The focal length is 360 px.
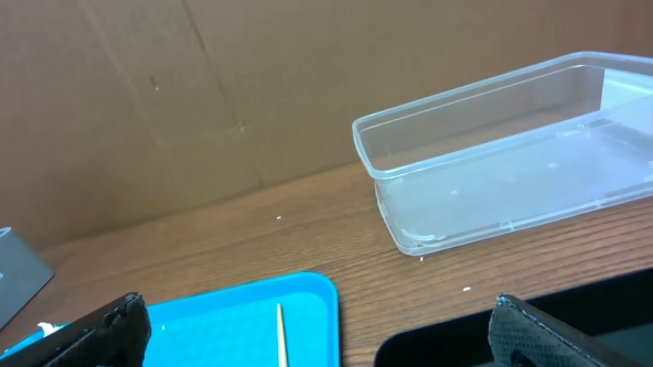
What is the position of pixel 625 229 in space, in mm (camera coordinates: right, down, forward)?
(272, 42, 329)

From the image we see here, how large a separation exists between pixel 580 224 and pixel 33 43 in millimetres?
772

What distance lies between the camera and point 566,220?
1.184ft

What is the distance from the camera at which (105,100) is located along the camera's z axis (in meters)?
0.58

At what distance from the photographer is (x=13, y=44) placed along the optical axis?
53.9cm

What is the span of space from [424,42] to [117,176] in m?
0.58

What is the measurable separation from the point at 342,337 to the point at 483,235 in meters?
0.18

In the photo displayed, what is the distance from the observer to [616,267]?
299mm

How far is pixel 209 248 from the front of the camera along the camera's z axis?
1.728 feet

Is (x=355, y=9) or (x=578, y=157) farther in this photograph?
(x=355, y=9)

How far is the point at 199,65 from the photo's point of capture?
22.04 inches

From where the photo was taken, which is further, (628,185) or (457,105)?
(457,105)

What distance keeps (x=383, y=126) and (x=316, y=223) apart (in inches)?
6.35

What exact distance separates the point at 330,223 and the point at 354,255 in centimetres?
8.6

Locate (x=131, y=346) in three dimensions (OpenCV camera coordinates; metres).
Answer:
(-0.048, 0.040, 0.086)

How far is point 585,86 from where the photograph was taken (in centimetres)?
46.7

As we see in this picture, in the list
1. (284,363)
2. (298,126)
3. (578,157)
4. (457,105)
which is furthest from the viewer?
(298,126)

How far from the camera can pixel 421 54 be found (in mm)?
559

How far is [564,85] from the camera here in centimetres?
47.3

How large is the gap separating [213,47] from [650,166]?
0.56 m

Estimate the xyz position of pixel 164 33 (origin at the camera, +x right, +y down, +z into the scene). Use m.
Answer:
(-0.247, -0.229, 0.537)

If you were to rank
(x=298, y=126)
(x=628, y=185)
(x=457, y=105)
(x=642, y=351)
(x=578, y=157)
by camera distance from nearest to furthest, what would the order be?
(x=642, y=351)
(x=578, y=157)
(x=628, y=185)
(x=457, y=105)
(x=298, y=126)

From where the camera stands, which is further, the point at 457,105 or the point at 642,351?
the point at 457,105
